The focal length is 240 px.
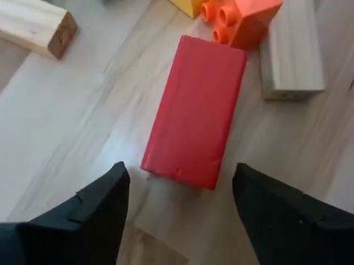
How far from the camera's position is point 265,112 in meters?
0.13

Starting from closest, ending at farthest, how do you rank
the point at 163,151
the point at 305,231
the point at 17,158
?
the point at 305,231 < the point at 163,151 < the point at 17,158

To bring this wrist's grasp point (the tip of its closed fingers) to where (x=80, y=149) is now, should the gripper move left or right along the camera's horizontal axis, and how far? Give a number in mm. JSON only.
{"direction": "left", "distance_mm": 51}

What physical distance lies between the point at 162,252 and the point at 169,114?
2.64 inches

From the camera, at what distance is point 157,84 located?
13.0 centimetres

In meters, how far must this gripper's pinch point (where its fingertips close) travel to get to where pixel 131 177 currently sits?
0.03

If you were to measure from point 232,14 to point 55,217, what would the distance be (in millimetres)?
110

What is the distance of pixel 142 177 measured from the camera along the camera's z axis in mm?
119

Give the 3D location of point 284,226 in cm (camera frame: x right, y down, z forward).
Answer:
(3.1, 2.7, 7.1)

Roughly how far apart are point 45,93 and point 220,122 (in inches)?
3.76

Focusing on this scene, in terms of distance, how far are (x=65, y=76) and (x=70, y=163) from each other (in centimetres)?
4.9

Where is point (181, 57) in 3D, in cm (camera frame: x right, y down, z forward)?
(0.1, -3.2, 10.2)

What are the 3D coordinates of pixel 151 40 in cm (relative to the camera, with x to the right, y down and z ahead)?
(-1.5, -5.3, 13.5)

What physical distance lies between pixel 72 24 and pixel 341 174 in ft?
0.53

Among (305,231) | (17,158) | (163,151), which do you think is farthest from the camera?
(17,158)

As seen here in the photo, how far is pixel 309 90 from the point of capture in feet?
0.39

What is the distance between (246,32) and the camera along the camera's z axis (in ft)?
0.40

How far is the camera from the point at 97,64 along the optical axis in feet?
0.43

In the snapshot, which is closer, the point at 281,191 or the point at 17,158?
the point at 281,191

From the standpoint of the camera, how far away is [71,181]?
0.12 meters

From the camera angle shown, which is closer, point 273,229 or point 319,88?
point 273,229

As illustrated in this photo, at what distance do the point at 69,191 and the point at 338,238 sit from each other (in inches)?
4.27

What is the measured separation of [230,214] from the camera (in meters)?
0.12

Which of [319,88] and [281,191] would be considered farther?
[319,88]

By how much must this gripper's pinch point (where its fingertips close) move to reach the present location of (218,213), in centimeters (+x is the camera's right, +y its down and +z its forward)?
(1.9, 1.9, 0.8)

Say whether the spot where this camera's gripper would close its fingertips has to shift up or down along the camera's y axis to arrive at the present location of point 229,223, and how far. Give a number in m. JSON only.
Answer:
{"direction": "down", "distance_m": 0.024}

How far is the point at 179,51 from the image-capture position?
0.10 m
